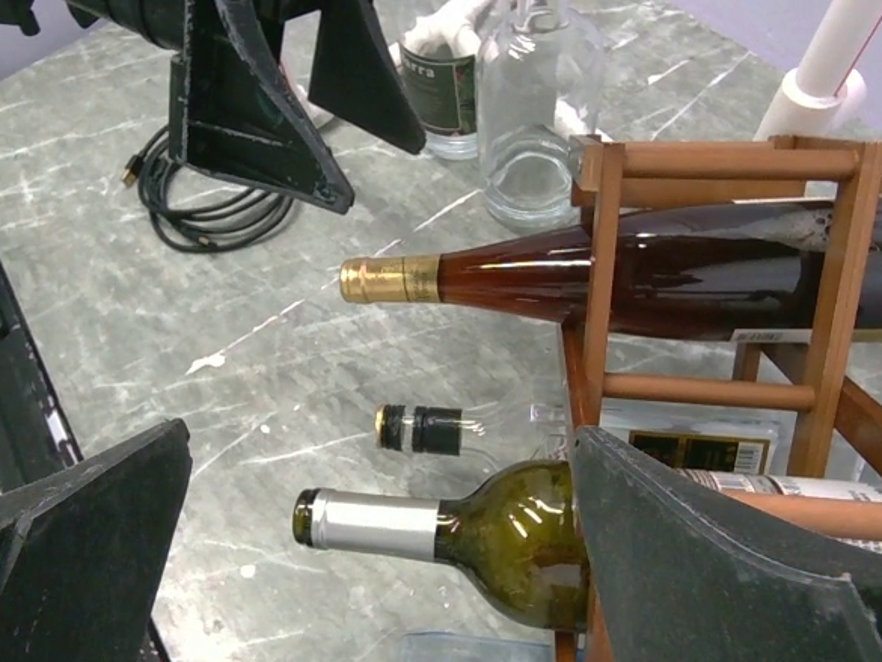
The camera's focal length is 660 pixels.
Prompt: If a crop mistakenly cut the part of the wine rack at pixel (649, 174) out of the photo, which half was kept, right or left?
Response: left

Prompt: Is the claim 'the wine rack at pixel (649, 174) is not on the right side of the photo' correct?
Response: no

